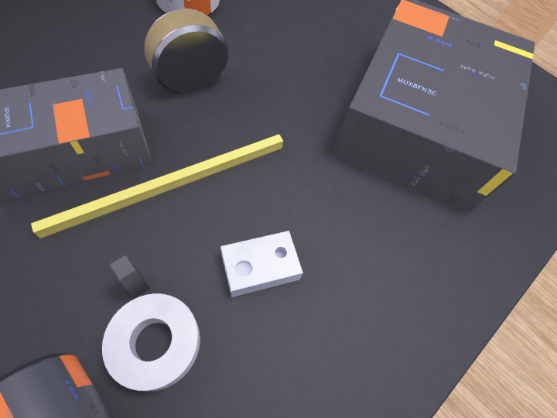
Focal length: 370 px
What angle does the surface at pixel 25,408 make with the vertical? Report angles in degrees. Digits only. 70
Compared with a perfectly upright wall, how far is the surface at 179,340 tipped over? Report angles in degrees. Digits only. 90
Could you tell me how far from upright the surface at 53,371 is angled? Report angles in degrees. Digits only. 39
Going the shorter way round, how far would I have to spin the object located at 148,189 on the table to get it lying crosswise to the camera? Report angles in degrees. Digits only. 28
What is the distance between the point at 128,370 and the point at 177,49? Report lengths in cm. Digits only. 29.7
